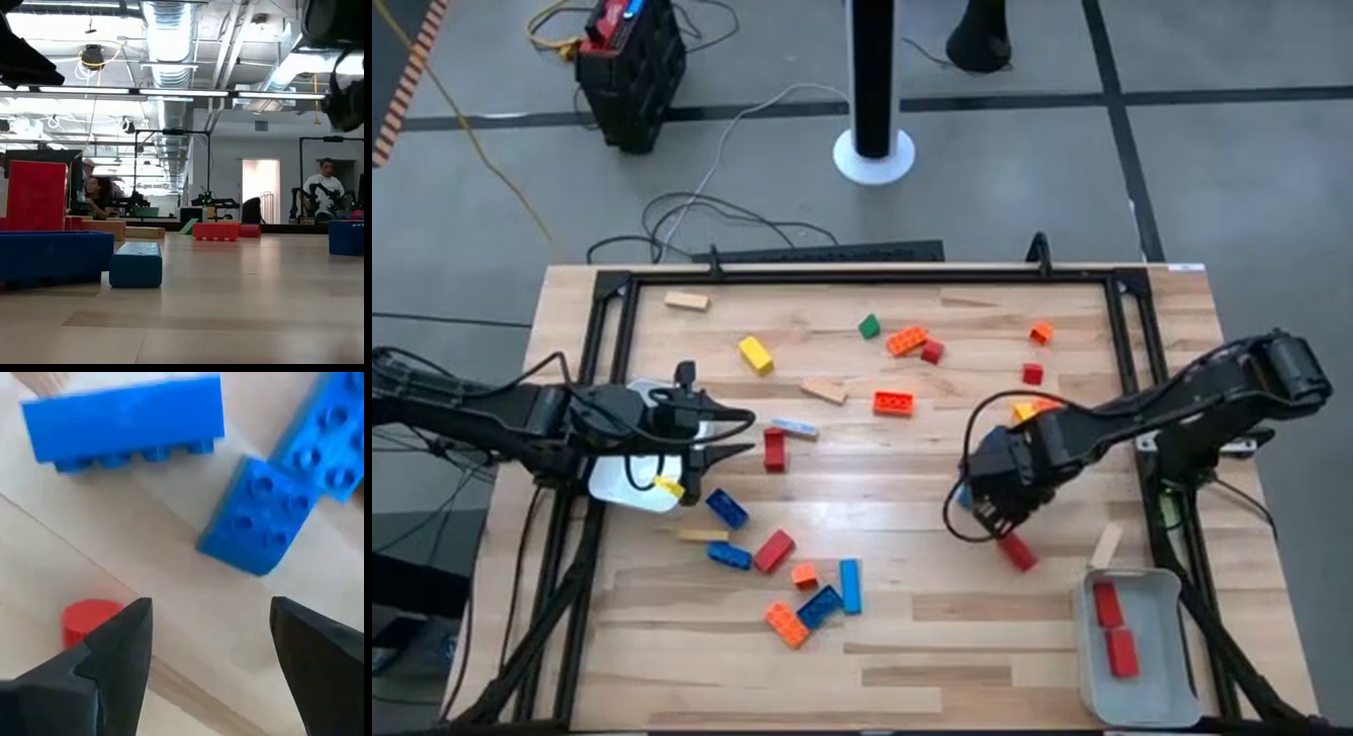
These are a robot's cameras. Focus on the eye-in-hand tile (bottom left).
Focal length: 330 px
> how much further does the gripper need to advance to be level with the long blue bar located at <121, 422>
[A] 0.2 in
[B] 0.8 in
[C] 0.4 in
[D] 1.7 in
[B]
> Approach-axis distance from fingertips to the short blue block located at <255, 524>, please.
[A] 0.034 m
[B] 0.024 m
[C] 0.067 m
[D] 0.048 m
[A]
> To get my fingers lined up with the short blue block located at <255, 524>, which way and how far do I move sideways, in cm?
Right: 1.7 cm
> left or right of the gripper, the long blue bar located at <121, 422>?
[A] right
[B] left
[B]
